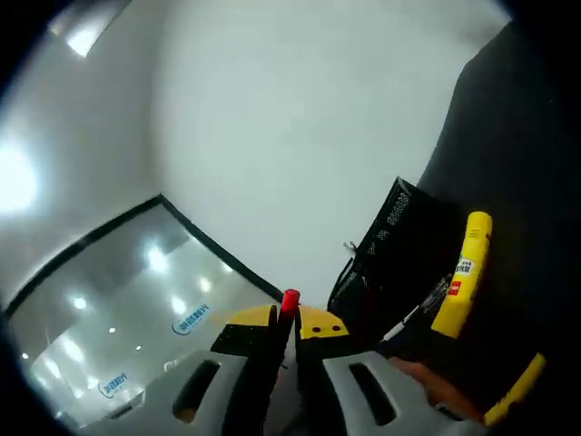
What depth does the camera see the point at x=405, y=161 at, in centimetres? Around 46.6 centimetres.
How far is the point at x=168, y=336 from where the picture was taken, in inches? That's 27.1 inches.
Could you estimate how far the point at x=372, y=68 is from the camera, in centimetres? Estimated at 38.3 centimetres.
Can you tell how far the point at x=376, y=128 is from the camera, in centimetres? Estimated at 47.1 centimetres.
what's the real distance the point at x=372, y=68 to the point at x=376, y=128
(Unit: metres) My estimate is 0.189 metres.
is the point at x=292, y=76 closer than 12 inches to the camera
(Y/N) N
